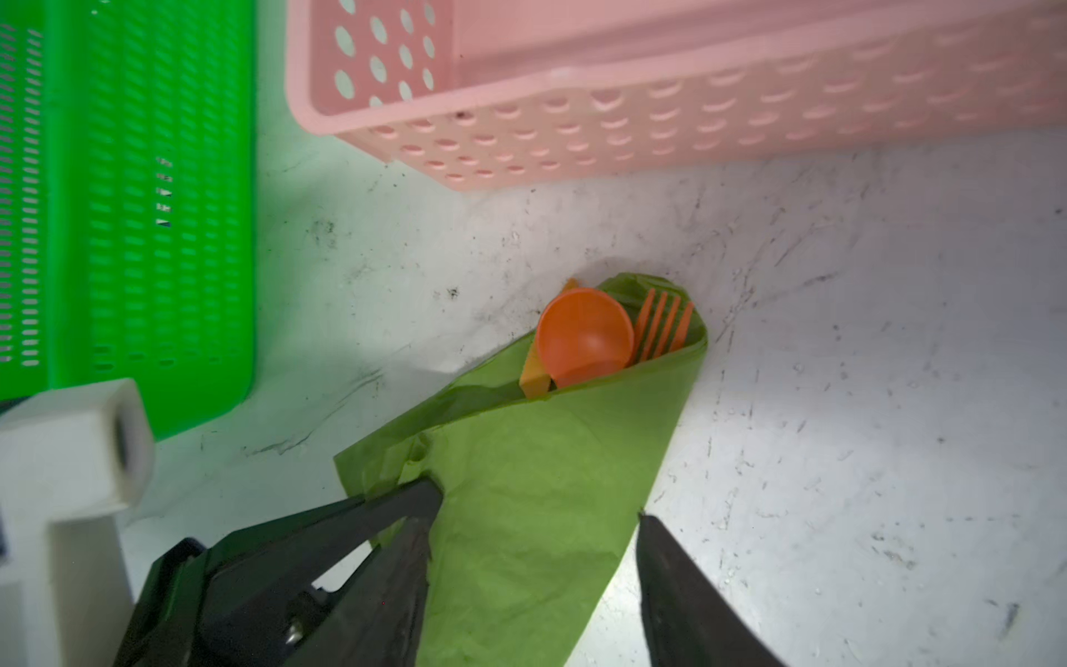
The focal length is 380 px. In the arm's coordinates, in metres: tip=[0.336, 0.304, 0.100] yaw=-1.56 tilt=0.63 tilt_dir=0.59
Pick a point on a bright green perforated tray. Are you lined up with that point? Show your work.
Bright green perforated tray: at (128, 89)
Where the gripper would land if lowered vertically: (581, 463)
Error right in the picture ≈ -0.195 m
Error up in the picture ≈ 0.155 m
Picture right, in the arm's axes = (cos(yaw), sin(yaw)) = (cos(-1.56), sin(-1.56)) = (0.011, -1.000)
Picture up, in the arm's axes = (-sin(yaw), cos(yaw)) = (1.000, 0.011)
Move = error right * picture right + error up * picture up = -0.195 * (0.011, -1.000) + 0.155 * (1.000, 0.011) = (0.153, 0.197) m
Goal = tip + move = (0.336, 0.304) + (0.153, 0.197) = (0.489, 0.501) m
Distance to move = sqrt(0.153^2 + 0.197^2) = 0.249 m
Lined up (within 0.02 m)? 0.249 >= 0.02, so no
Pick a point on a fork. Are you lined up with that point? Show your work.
Fork: at (646, 307)
Where the gripper would land if lowered vertically: (581, 463)
Error right in the picture ≈ 0.027 m
Error up in the picture ≈ 0.060 m
Picture right, in the arm's axes = (cos(yaw), sin(yaw)) = (cos(-1.56), sin(-1.56)) = (0.011, -1.000)
Picture up, in the arm's axes = (-sin(yaw), cos(yaw)) = (1.000, 0.011)
Move = error right * picture right + error up * picture up = 0.027 * (0.011, -1.000) + 0.060 * (1.000, 0.011) = (0.060, -0.026) m
Goal = tip + move = (0.336, 0.304) + (0.060, -0.026) = (0.396, 0.278) m
Distance to move = sqrt(0.060^2 + (-0.026)^2) = 0.065 m
Lined up (within 0.02 m)? 0.065 >= 0.02, so no
